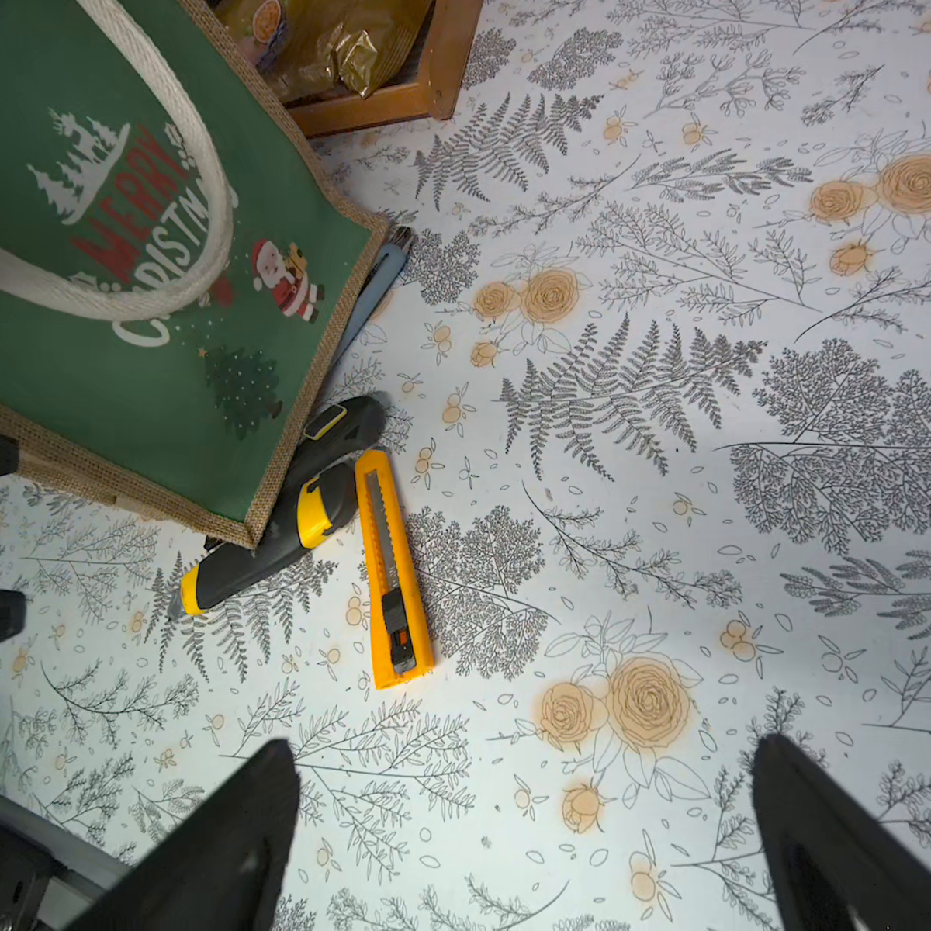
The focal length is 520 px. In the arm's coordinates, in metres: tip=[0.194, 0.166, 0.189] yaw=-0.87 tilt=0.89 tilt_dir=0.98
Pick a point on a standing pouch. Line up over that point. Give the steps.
Standing pouch: at (9, 339)
Where the gripper would land: (641, 722)
Error right in the picture ≈ -0.255 m
Error up in the picture ≈ 0.151 m
Picture right, in the arm's axes = (cos(yaw), sin(yaw)) = (cos(-0.87), sin(-0.87)) = (0.645, -0.764)
Picture up, in the arm's axes = (-sin(yaw), cos(yaw)) = (0.764, 0.645)
Move = error right × picture right + error up × picture up = -0.255 × (0.645, -0.764) + 0.151 × (0.764, 0.645) = (-0.049, 0.292) m
Target = tip + move = (0.194, 0.166) + (-0.049, 0.292) = (0.145, 0.458) m
Length of the move = √((-0.049)² + 0.292²) = 0.296 m
Lined up before moving (within 0.02 m)? 0.296 ≥ 0.02, so no
